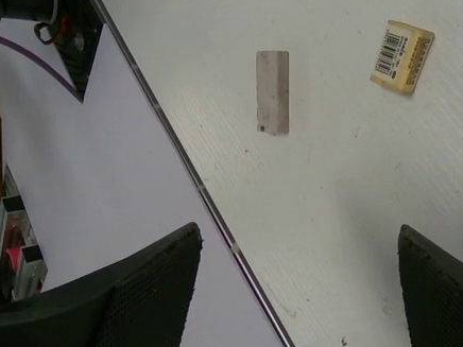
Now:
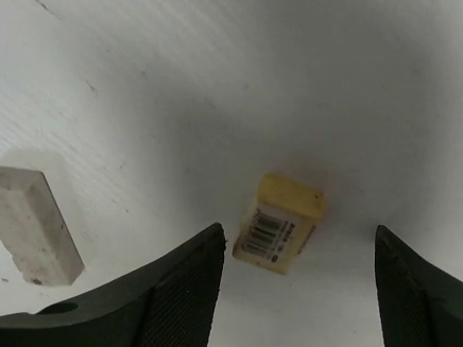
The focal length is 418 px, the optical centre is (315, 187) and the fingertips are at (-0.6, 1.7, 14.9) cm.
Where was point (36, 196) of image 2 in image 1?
[281, 59]
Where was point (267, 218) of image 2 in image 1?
[392, 36]
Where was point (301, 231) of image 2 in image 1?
[411, 44]
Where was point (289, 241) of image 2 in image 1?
[403, 54]
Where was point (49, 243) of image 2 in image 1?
[277, 92]
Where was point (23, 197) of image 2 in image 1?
[276, 56]
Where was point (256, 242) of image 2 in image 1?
[384, 60]
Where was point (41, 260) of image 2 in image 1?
[270, 106]
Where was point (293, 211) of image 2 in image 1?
[407, 28]
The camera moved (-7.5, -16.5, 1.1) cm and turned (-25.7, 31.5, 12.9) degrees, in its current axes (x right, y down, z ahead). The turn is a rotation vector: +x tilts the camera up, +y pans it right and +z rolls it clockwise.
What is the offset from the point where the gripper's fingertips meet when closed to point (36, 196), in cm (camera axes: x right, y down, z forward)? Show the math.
Match in image 1: (281, 59)
Lens distortion: small
Without the rotation = (281, 59) rotated by (25.7, -31.5, -12.9) degrees = (-149, -240)
Shift in y = -240 - 196 = -436 px
Pixels from centre = -240 - 187 = -427 px
Depth = (focal length * move down - pixels from centre * move ahead) / shift = (418 * (-16.5) - (-427) * 1.1) / (-436) = (-6897 - (-469.7)) / (-436) = -6427.3 / (-436) = 14.7 cm
Right of the camera: about -10.0 cm
Down from the camera: about 0.3 cm
From the fingertips = (right, down, depth) - fingertips = (-10.0, 0.3, 14.7) - (-0.6, 1.7, 14.9) = (-9.4, -1.4, -0.2) cm
Would closing now pinch that exact spot? no
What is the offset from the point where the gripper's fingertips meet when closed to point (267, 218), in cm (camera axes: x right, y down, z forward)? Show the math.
Match in image 1: (392, 36)
Lens distortion: small
Without the rotation = (392, 36) rotated by (25.7, -31.5, -12.9) degrees = (50, -263)
Shift in y = -263 - 218 = -481 px
Pixels from centre = -263 - 187 = -450 px
Depth = (focal length * move down - pixels from centre * move ahead) / shift = (418 * (-16.5) - (-450) * 1.1) / (-481) = (-6897 - (-495)) / (-481) = -6402 / (-481) = 13.3 cm
Right of the camera = (x - centre x) * depth / focal length = (267 - 315) * 13.3 / 418 = -1.5 cm
Down from the camera = (y - centre y) * depth / focal length = (218 - 187) * 13.3 / 418 = 1.0 cm
From the fingertips = (right, down, depth) - fingertips = (-1.5, 1.0, 13.3) - (-0.6, 1.7, 14.9) = (-0.9, -0.7, -1.6) cm
Would closing now pinch that exact spot? maybe
